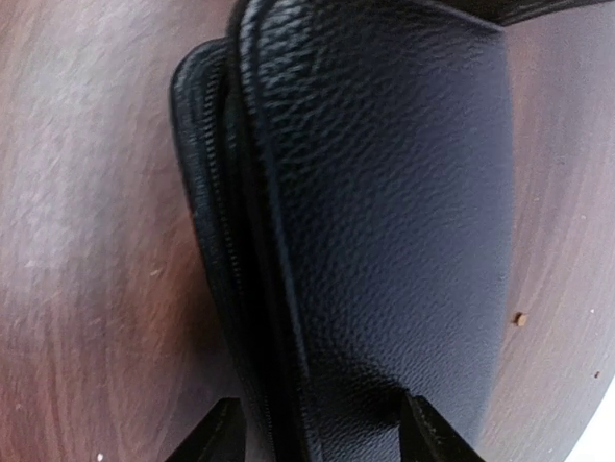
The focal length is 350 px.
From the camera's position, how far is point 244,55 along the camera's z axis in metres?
0.061

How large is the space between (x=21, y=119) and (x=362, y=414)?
11.9 cm

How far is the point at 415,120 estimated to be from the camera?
0.079 metres

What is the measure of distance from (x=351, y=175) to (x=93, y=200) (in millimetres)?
69

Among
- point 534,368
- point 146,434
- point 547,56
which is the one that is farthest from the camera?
point 534,368

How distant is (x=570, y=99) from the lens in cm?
15.5

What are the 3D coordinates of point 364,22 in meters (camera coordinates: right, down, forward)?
(0.012, -0.047, 0.069)

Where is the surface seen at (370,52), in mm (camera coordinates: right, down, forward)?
(14, -40, 71)

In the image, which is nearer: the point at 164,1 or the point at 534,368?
the point at 164,1

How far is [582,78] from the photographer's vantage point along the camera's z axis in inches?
6.20

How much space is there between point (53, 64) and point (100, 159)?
0.101 ft

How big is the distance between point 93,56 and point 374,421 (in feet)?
0.403

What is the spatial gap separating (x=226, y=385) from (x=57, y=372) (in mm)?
59

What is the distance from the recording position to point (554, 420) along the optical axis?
0.272 meters

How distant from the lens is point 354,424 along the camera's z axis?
8.0cm

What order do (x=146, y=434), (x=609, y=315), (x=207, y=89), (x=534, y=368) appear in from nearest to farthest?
(x=207, y=89) → (x=146, y=434) → (x=534, y=368) → (x=609, y=315)

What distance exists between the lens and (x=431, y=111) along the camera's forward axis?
0.081m

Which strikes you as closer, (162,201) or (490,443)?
(162,201)

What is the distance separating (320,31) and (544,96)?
14.6 cm

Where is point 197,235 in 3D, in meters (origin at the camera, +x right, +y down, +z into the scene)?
(-0.031, 0.001, 0.098)

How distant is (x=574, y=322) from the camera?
0.723 ft

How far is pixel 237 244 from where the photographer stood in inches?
3.76

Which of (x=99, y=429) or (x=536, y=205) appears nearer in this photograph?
(x=99, y=429)
